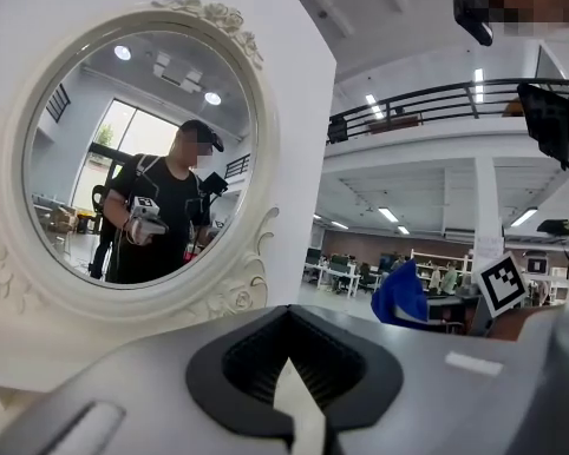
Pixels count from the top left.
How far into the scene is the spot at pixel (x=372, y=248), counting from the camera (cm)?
About 535 cm

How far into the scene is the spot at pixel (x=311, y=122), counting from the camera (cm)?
About 54 cm

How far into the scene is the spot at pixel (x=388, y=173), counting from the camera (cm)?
About 259 cm

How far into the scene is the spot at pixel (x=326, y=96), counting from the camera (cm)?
About 62 cm

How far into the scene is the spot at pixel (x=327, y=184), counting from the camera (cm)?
About 359 cm

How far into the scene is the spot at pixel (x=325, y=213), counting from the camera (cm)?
About 448 cm

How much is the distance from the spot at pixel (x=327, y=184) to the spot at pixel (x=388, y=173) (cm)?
About 129 cm

